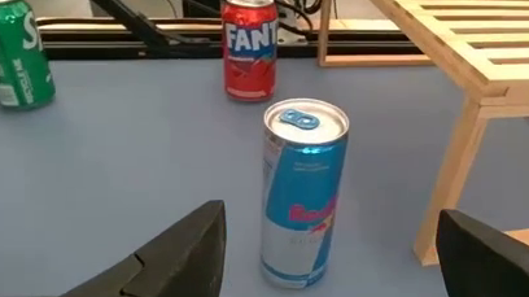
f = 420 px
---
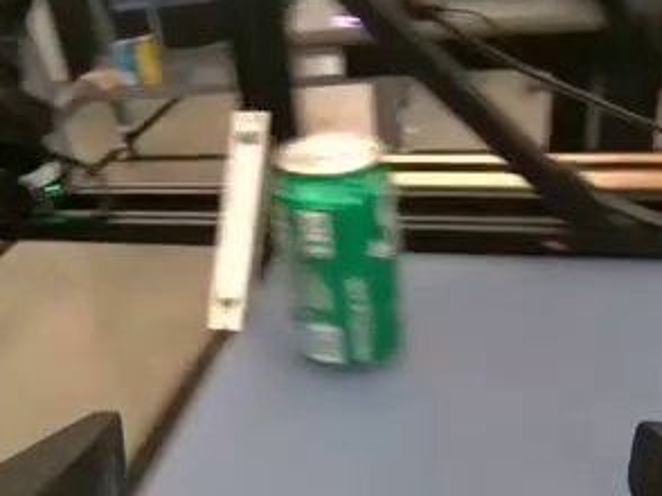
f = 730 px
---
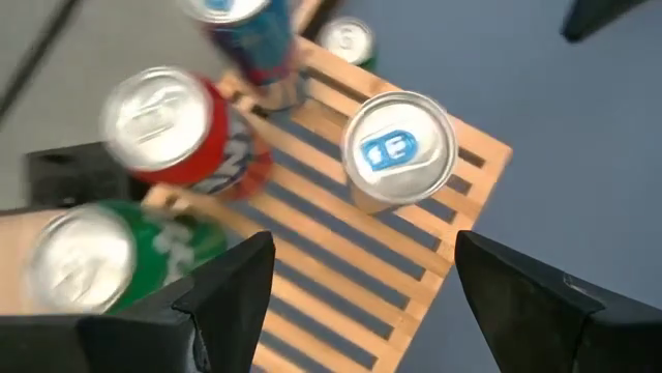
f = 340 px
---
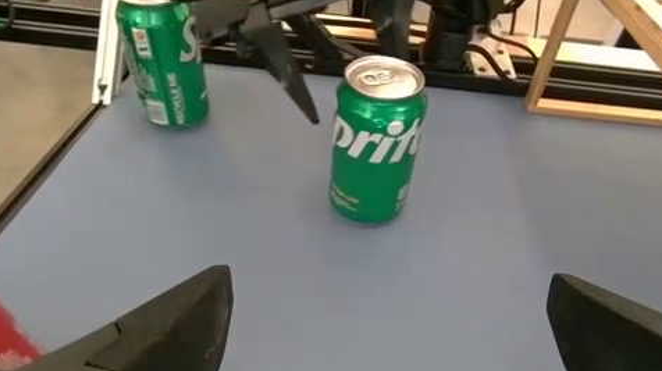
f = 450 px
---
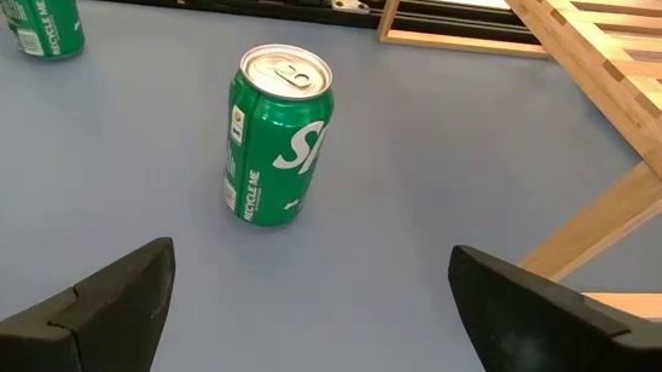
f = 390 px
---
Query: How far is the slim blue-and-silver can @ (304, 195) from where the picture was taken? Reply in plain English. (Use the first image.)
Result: Maybe 257 millimeters.
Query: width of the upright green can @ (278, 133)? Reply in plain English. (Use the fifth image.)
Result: Probably around 60 millimeters.
